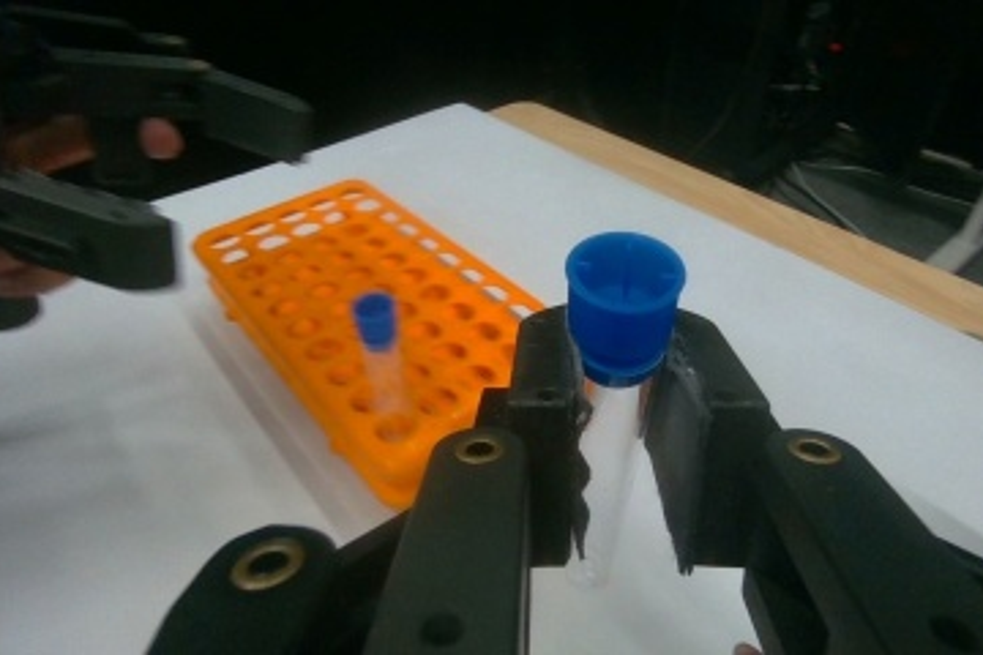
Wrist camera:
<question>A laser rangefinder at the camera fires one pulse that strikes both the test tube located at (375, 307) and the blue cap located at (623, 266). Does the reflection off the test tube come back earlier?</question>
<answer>No.</answer>
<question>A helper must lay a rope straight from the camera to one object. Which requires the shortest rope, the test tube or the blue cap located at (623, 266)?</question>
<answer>The blue cap.</answer>
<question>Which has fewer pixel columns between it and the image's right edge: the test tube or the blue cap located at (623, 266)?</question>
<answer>The blue cap.</answer>
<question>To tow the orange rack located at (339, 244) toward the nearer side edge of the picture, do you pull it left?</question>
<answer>Yes.</answer>
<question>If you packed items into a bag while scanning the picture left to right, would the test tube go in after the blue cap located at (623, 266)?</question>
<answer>No.</answer>
